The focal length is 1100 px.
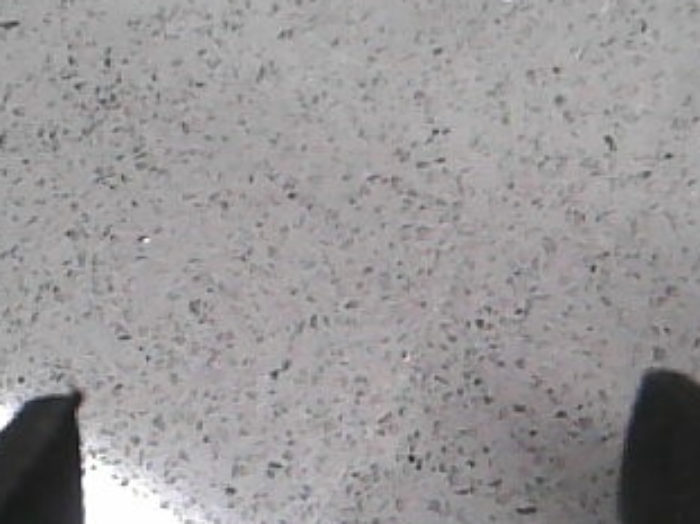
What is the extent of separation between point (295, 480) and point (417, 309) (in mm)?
52

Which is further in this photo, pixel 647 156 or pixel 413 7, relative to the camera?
pixel 413 7

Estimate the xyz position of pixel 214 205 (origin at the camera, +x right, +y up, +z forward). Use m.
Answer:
(-0.037, 0.015, 0.299)

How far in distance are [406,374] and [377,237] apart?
0.120 feet

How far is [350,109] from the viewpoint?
0.979ft

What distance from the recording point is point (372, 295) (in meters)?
0.285

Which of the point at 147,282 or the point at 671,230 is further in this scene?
the point at 147,282

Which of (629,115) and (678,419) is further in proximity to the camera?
(629,115)

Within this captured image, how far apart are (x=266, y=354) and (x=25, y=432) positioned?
182 millimetres

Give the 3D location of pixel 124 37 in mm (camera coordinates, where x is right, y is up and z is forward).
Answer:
(-65, 65, 317)

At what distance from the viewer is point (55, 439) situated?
10.4 cm

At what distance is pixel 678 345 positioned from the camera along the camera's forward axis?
26.8 centimetres

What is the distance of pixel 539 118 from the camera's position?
0.288 m

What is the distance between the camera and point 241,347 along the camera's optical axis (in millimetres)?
288

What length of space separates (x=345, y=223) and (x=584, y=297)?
64mm

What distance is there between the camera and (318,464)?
27.7 cm

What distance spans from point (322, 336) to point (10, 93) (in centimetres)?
11.9

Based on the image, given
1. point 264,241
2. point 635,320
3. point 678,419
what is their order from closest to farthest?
point 678,419 < point 635,320 < point 264,241

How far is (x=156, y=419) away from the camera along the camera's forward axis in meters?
0.288

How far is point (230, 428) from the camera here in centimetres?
28.4

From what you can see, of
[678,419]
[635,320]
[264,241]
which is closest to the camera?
[678,419]

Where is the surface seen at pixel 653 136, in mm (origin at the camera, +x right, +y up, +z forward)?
(78, 32, 281)

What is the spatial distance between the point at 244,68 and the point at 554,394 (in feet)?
0.403
